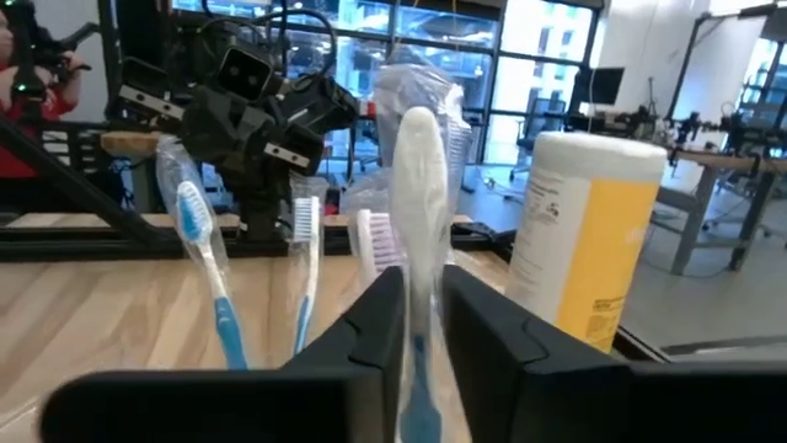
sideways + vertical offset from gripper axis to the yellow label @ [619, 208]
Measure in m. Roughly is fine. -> Right 0.17m, down 0.05m
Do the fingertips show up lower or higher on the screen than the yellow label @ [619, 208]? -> Lower
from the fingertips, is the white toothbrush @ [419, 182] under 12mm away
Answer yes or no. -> No
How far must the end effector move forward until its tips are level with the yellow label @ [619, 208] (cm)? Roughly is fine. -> 21cm
